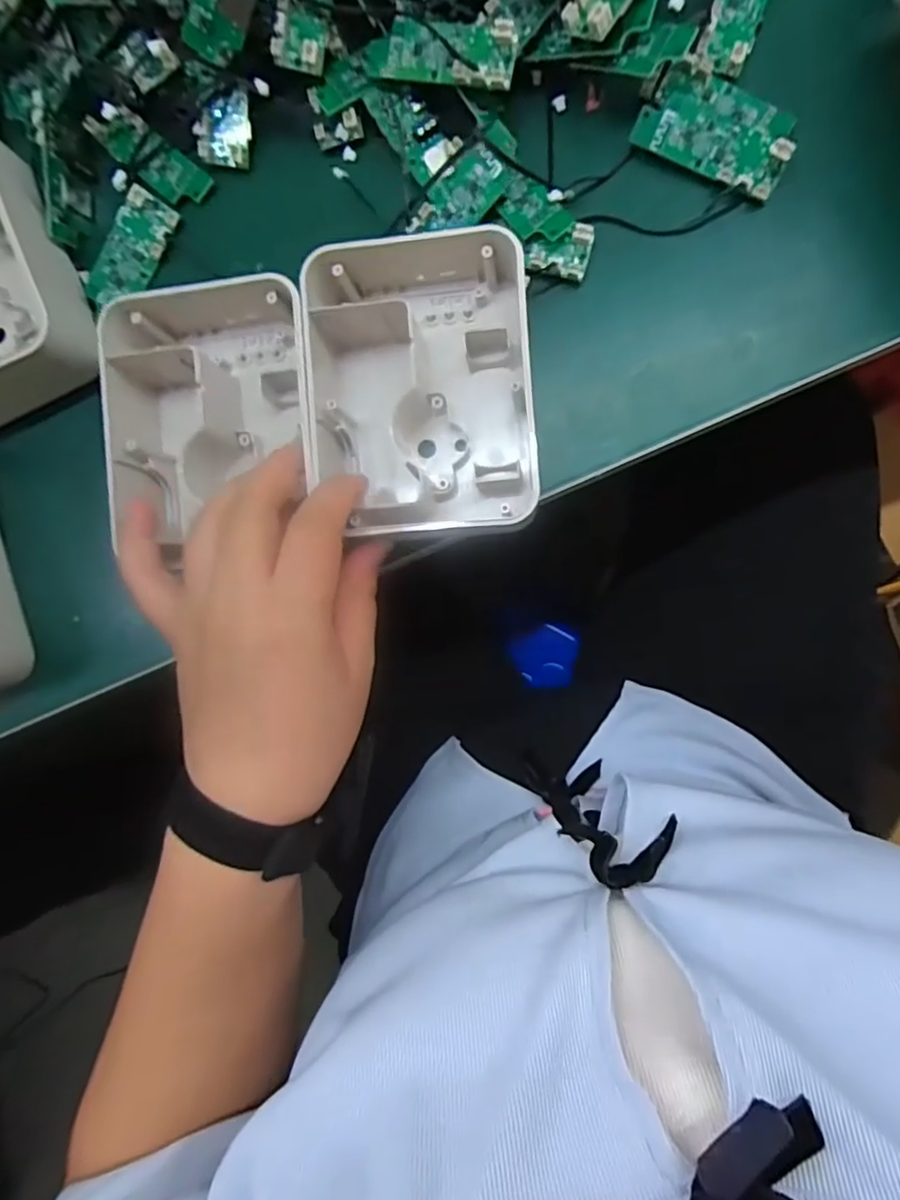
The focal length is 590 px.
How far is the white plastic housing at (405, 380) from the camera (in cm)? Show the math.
Endpoints: (418, 234), (418, 534)
Physical size ≈ 14.1 cm
Size in the image = 534 - 234 = 300 px
Distance = focal length · physical size / size in the image = 590 · 14.1 / 300 = 27.7 cm
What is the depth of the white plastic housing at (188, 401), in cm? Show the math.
Endpoints: (173, 287), (173, 563)
Physical size ≈ 13.3 cm
Size in the image = 563 - 287 = 276 px
Distance = focal length · physical size / size in the image = 590 · 13.3 / 276 = 28.4 cm
